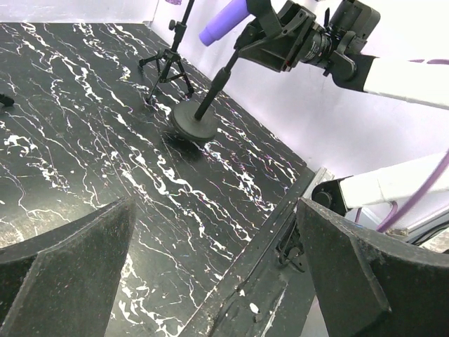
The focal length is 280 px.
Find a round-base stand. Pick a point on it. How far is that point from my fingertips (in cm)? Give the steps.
Where the fingertips would meet: at (215, 204), depth ≈ 14.9 cm
Round-base stand: at (201, 131), depth ≈ 58.9 cm
Forward = object depth - fingertip depth = 58.9 - 14.9 = 44.0 cm
Right of the fingertips ≈ -3.6 cm
Down from the fingertips ≈ -10.2 cm
Total distance = sqrt(forward^2 + right^2 + down^2) = sqrt(44.0^2 + (-3.6)^2 + (-10.2)^2) = 45.3 cm
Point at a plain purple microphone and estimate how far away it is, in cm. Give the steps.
Pixel: (234, 13)
Opposite edges: (218, 14), (230, 29)
Size in the image = sqrt((230 - 218)^2 + (29 - 14)^2) = 19 px
True size ≈ 3.1 cm
Depth = focal length * true size / size in the image = 280 * 3.1 / 19 = 45.7 cm
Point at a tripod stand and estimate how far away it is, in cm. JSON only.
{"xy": [170, 55], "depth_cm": 64.1}
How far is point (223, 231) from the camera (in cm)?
50.4
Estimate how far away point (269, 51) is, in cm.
46.0
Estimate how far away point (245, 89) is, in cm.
83.6
